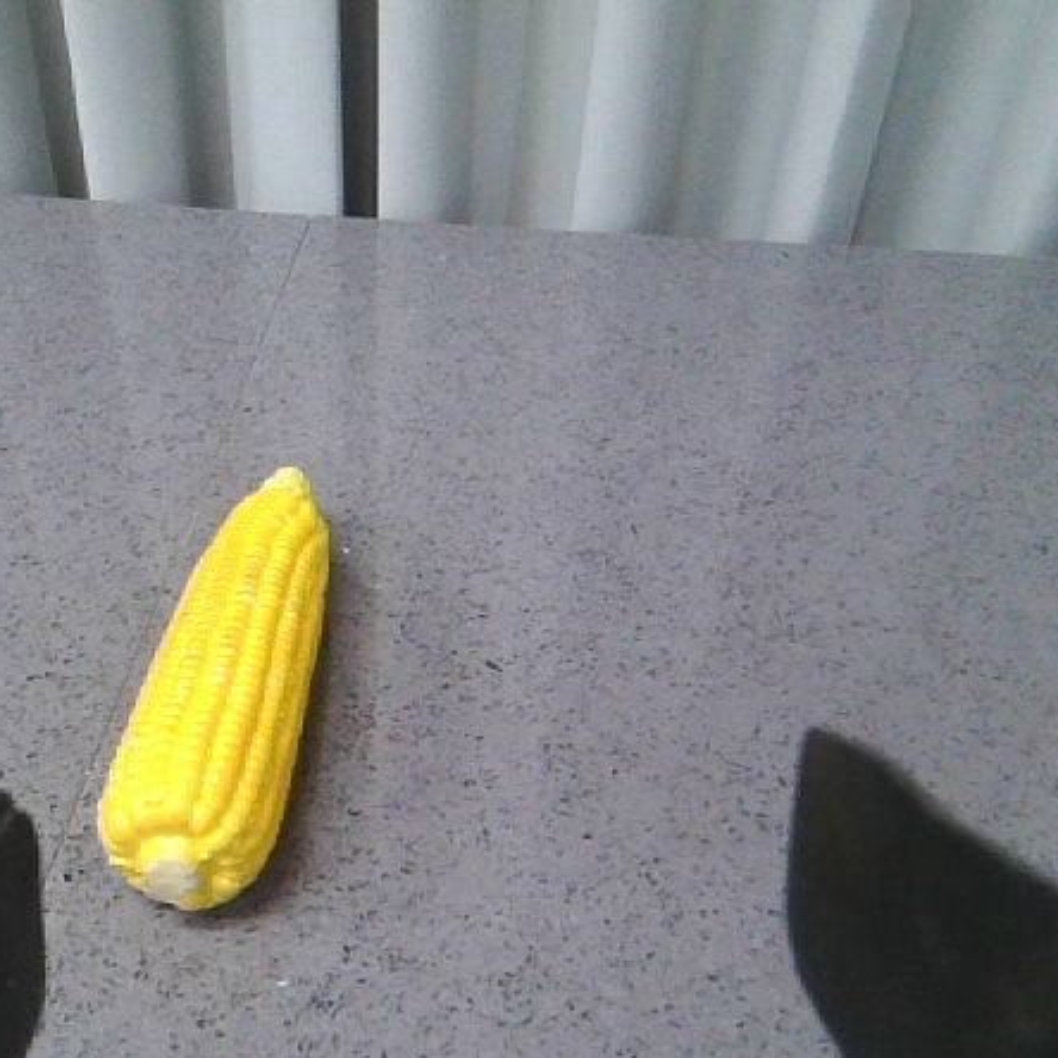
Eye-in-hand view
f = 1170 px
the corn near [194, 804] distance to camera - 30 centimetres
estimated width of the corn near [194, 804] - 5 centimetres
